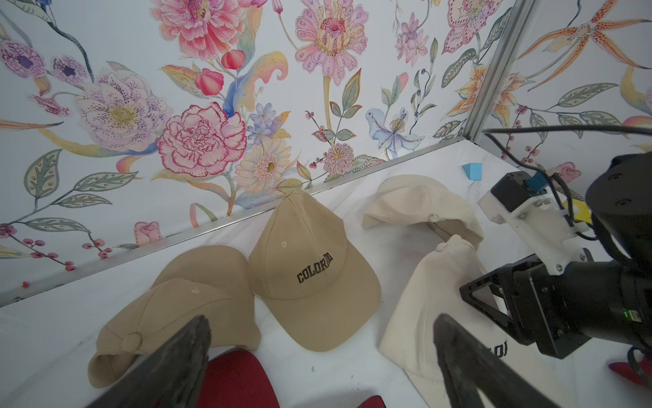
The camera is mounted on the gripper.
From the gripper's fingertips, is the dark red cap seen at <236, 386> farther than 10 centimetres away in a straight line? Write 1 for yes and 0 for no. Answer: 1
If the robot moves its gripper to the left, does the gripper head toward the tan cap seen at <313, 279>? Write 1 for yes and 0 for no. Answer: 1
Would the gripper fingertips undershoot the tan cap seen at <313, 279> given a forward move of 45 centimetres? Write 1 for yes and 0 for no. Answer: 0
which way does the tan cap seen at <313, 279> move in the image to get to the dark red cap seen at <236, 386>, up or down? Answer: down
